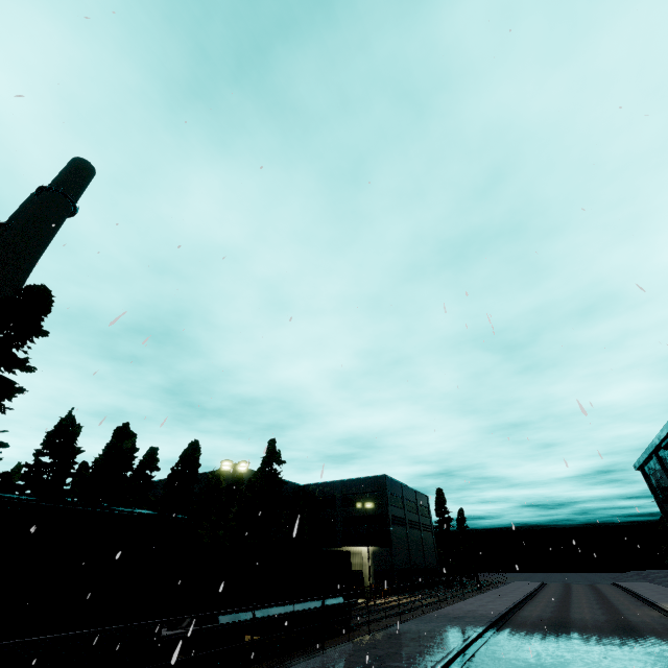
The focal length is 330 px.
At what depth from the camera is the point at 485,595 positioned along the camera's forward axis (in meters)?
41.1

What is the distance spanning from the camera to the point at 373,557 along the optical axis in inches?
1684

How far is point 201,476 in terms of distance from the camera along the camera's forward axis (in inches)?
2021

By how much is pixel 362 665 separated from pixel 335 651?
282 cm

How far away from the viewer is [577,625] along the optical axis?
898 inches

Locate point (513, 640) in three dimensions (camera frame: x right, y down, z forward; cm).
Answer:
(1009, 1727, 1883)

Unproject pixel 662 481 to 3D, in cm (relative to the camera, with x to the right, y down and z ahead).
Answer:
(4558, 2051, 4638)

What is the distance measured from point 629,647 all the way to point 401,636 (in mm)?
11413

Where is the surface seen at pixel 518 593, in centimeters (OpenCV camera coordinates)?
(2384, 3356, 4322)

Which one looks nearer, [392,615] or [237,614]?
[237,614]

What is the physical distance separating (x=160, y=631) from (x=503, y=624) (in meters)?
24.1

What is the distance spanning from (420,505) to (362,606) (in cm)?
3960

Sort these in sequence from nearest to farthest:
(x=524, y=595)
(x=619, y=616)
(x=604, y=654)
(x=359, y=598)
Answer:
(x=604, y=654), (x=619, y=616), (x=359, y=598), (x=524, y=595)

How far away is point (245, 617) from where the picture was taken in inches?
559

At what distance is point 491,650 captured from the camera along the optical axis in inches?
656

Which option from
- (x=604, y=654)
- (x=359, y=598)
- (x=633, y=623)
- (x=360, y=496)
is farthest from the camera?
(x=360, y=496)

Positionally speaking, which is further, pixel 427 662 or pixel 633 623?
pixel 633 623

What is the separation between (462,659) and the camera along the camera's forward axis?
1499cm

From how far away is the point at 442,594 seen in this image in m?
41.6

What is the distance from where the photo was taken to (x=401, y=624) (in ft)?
73.2

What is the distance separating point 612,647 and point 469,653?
784cm

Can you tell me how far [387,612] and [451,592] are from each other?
23.5 metres
